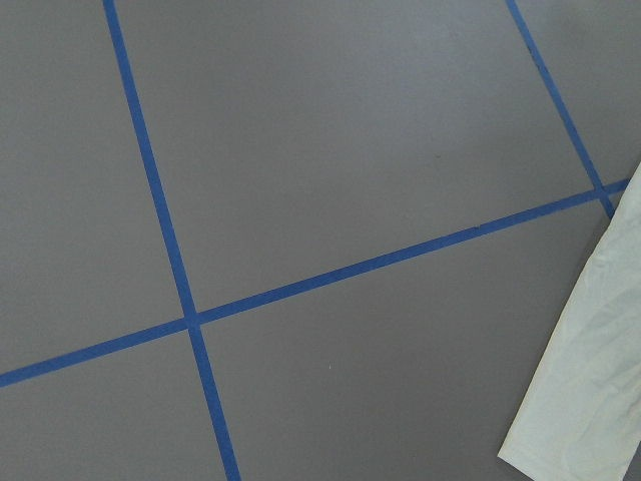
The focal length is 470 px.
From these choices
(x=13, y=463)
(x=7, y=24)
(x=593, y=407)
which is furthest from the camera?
(x=7, y=24)

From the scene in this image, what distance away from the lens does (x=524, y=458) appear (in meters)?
0.380

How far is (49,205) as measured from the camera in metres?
0.397

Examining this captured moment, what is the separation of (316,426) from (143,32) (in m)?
0.393

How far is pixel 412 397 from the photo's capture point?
388 mm

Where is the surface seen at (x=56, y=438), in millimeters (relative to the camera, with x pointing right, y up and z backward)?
(-203, -149, -355)

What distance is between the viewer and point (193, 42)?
448 mm

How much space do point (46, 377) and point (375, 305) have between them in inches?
10.64

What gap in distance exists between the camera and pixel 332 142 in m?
0.436

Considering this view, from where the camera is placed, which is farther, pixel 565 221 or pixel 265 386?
pixel 565 221

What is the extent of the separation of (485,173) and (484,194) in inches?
0.84

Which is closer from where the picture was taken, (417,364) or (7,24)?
(417,364)

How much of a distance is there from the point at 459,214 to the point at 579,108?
17.8 cm

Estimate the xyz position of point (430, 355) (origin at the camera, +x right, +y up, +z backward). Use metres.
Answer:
(0.093, -0.095, -0.397)

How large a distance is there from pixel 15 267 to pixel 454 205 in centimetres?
38.2

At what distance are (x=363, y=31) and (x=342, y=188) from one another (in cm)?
17.1

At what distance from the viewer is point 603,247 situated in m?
0.430

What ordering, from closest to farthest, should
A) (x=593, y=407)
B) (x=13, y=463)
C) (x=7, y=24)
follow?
(x=13, y=463)
(x=593, y=407)
(x=7, y=24)

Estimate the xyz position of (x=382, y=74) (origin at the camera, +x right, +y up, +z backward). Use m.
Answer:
(0.060, 0.166, -0.459)

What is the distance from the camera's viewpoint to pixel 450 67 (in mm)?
468

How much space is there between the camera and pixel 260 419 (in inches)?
14.67

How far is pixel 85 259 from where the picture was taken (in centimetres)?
38.9

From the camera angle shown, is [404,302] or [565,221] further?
[565,221]
